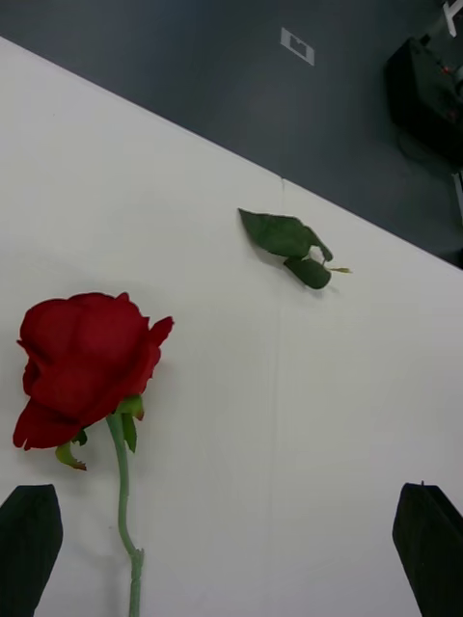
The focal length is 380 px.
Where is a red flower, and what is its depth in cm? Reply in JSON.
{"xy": [86, 365], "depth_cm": 18.0}
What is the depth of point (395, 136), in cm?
221.6
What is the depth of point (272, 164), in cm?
157.8
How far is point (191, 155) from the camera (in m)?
0.346
